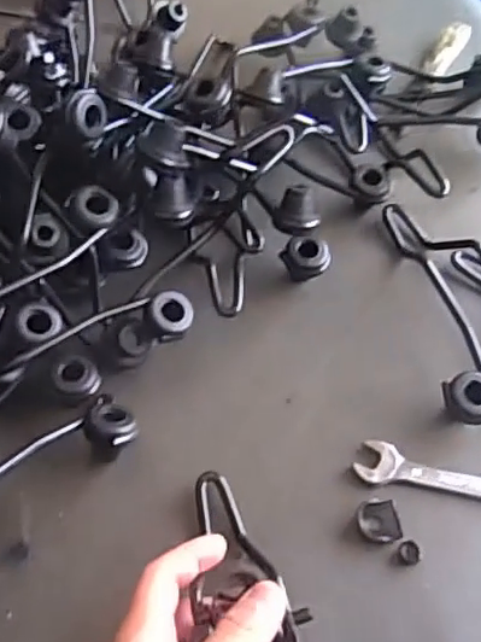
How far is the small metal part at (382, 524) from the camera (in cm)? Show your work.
Endpoints: (355, 521), (400, 521)
Physical size ≈ 2.7 cm
Size in the image = 400 − 355 = 45 px
Focal length ≈ 720 px
Distance from the camera = focal length × physical size / size in the image = 720 × 2.7 / 45 = 43.2 cm
